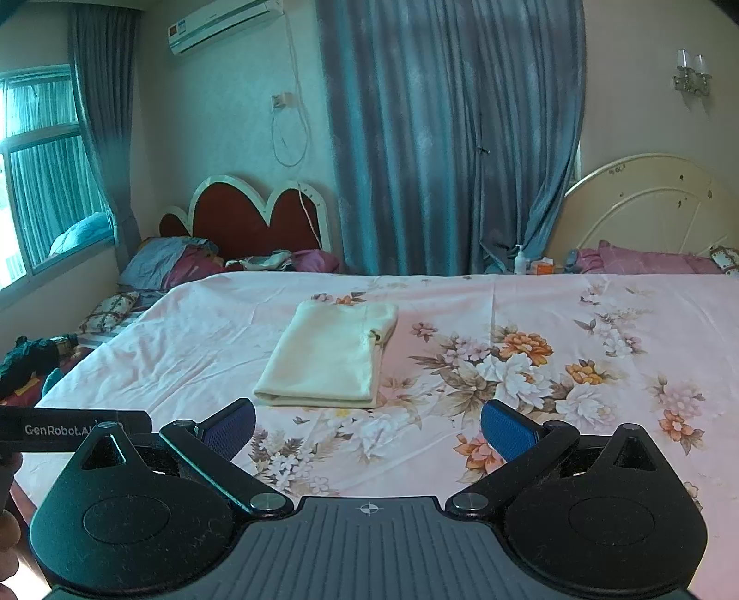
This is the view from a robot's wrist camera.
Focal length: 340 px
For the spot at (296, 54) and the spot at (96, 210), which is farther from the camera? the spot at (96, 210)
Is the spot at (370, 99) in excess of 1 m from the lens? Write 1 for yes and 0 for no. 1
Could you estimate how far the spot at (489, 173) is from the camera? approx. 1.60 m
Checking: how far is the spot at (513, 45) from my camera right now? approx. 1.24 m
